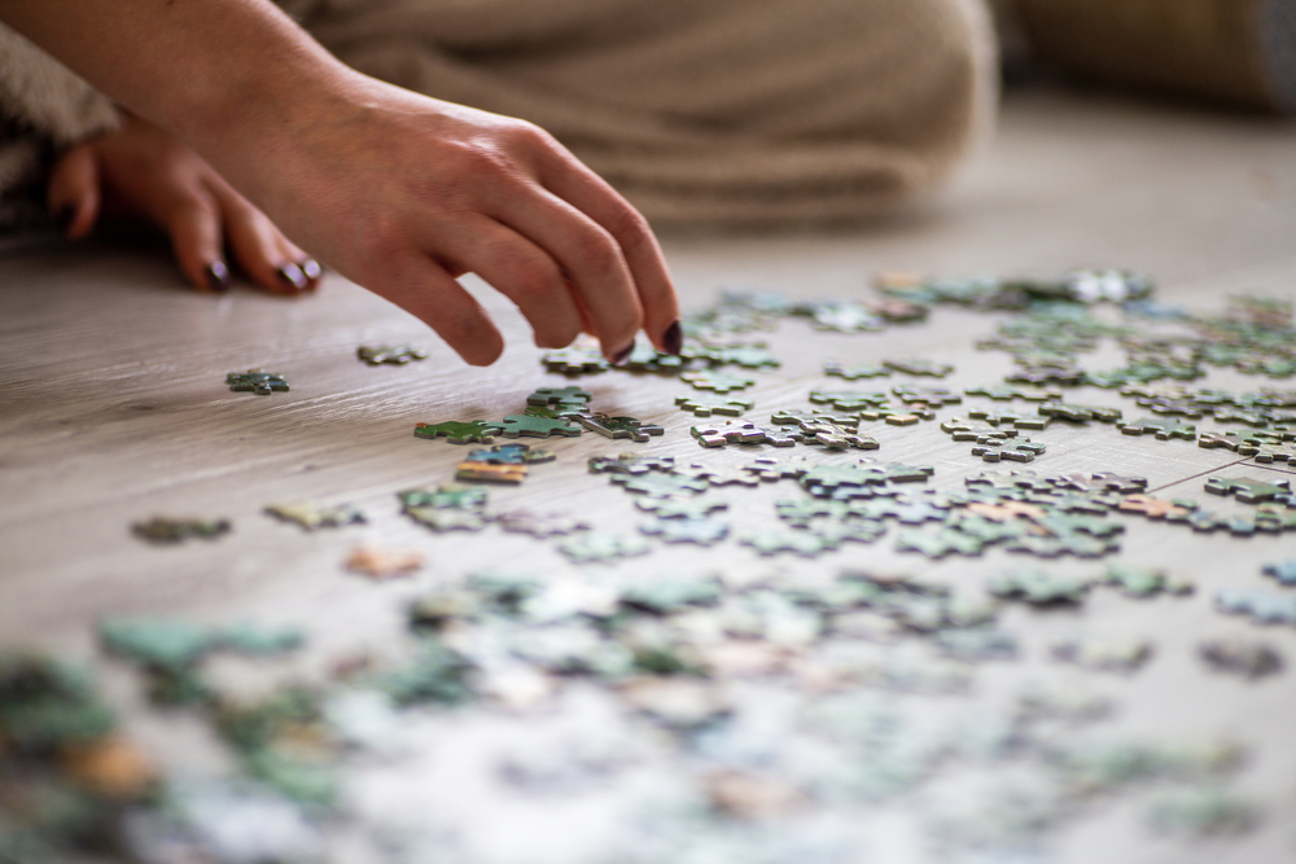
1. What is the depth value of the single puzzle piece @ (740, 435)?
A. 43.2 cm B. 24.9 cm
A
2. The single puzzle piece @ (740, 435) — how long is it?
A. 1.3 cm B. 2.5 cm
B
